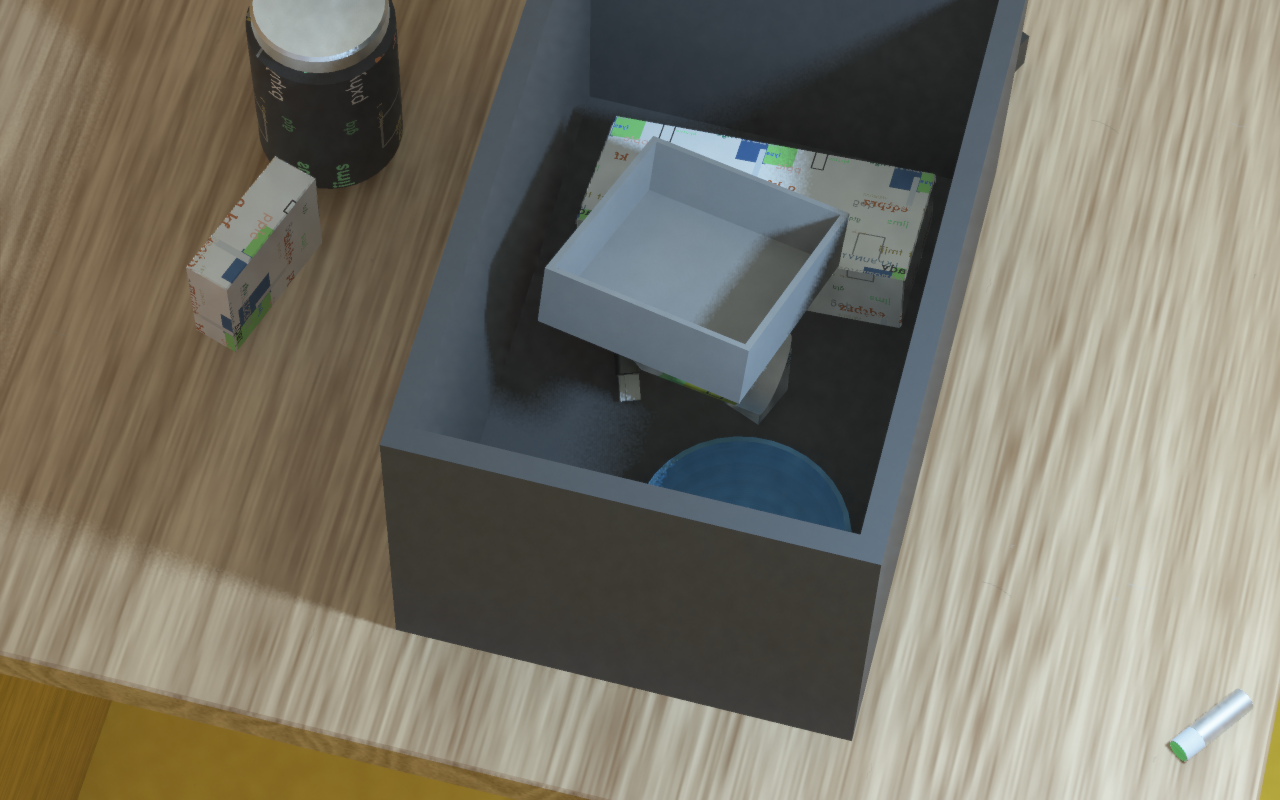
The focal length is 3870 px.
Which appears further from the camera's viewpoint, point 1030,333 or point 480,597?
point 1030,333

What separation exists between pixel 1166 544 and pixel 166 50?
66.7cm

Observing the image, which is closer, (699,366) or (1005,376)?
(699,366)

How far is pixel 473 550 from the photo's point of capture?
2033mm

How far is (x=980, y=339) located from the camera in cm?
224.3

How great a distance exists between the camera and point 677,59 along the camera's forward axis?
88.78 inches

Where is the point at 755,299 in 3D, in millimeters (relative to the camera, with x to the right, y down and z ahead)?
(63, -55, 2103)

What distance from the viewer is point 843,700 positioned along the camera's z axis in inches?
81.78

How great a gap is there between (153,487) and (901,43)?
1.611ft

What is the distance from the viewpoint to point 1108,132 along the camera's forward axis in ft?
7.585

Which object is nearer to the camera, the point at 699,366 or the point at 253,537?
the point at 699,366

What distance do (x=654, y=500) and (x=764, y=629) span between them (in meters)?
0.124

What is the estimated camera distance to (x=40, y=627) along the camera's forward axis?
214.4 cm

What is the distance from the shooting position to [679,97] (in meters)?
2.290

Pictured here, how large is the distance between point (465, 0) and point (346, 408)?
0.947 ft

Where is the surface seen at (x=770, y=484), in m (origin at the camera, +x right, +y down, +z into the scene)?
(0.073, 0.048, 2.176)

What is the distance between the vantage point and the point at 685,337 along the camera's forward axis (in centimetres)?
203.3
